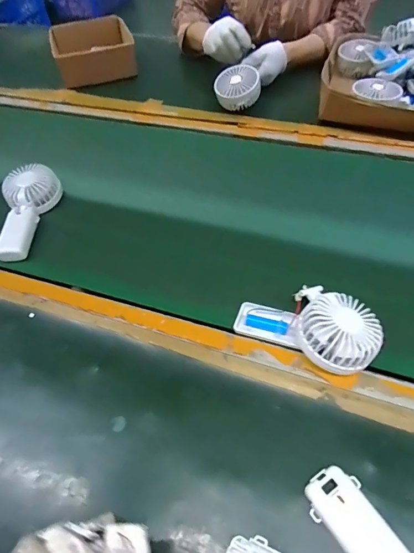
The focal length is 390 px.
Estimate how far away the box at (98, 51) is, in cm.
96.0
